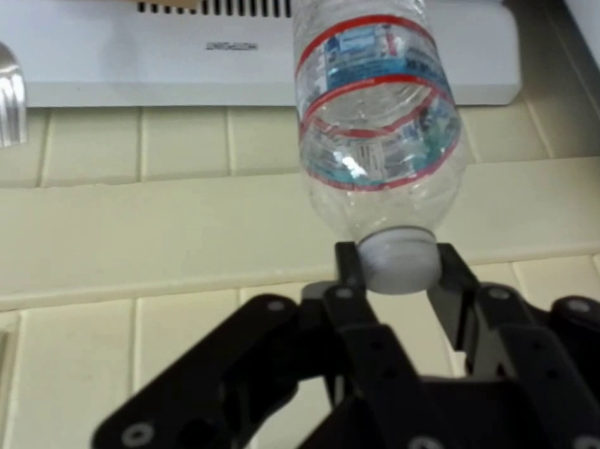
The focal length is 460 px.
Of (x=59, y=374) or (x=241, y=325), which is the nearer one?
(x=241, y=325)

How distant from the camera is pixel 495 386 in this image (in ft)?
0.306

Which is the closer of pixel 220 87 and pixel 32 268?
pixel 32 268

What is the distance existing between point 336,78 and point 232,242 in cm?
23.8

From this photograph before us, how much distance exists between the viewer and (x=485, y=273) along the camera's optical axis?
1.341ft

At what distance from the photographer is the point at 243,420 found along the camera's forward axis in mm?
103

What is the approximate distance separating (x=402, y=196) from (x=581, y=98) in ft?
1.593

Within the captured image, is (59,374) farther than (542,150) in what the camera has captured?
No

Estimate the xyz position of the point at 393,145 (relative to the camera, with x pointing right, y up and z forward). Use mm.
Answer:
(33, 28, 165)

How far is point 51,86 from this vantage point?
0.398 meters

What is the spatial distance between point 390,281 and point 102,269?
0.284 meters

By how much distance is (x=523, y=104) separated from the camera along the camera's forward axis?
515 mm

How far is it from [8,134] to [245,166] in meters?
0.204

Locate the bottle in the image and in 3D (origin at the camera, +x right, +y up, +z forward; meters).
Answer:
(377, 109), at (0.028, 0.042, 0.166)

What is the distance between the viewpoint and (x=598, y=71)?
1.817 feet

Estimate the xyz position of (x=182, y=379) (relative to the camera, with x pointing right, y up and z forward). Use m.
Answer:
(-0.023, -0.031, 0.093)

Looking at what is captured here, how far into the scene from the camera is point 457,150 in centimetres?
17.2

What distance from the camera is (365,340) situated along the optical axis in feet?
0.322
